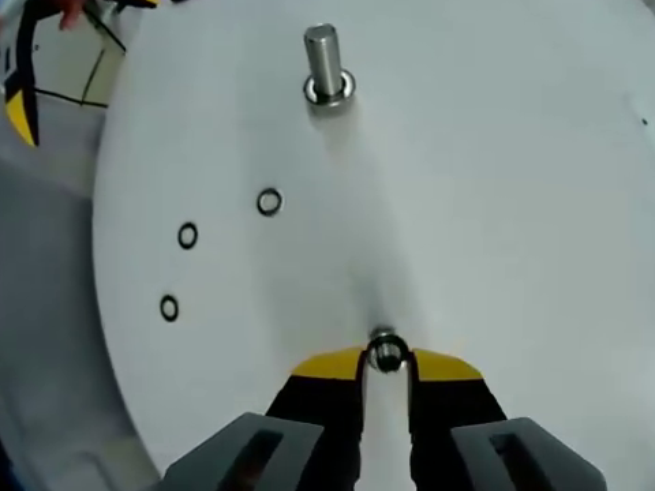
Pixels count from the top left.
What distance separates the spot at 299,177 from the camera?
0.18 m

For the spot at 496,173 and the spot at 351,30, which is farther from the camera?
The spot at 351,30

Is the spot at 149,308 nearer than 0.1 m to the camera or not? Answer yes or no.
No

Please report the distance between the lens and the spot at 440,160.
0.17 m

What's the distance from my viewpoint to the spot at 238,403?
0.17 m

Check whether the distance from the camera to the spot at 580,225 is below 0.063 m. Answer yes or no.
No

